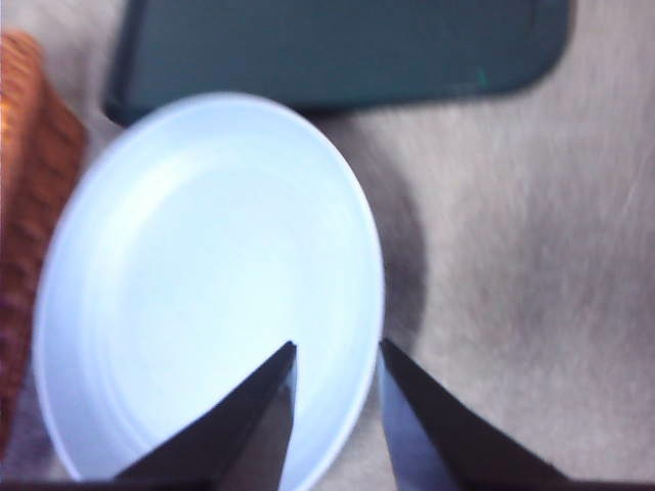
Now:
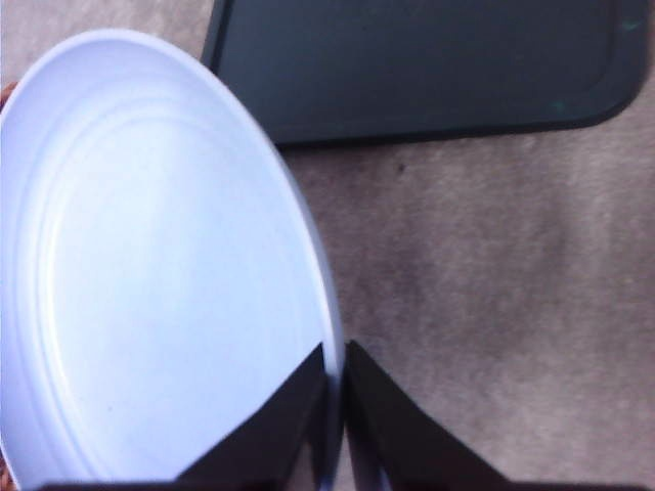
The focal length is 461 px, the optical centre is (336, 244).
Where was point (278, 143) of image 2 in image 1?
hidden
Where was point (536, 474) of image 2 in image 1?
hidden
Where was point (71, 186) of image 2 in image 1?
out of view
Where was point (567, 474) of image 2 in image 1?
hidden
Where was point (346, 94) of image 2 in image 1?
[270, 58]
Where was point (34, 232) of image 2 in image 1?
out of view
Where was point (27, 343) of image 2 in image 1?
out of view
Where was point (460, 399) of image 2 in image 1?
hidden
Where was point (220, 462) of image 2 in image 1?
on the gripper
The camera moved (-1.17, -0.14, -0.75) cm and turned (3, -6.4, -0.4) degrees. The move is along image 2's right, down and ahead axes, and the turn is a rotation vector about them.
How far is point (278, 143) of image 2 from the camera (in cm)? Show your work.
Same point in image 1: hidden, so can't triangulate
Estimated depth ≈ 27.2 cm
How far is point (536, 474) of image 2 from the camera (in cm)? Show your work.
Same point in image 1: hidden, so can't triangulate
Estimated depth ≈ 17.5 cm
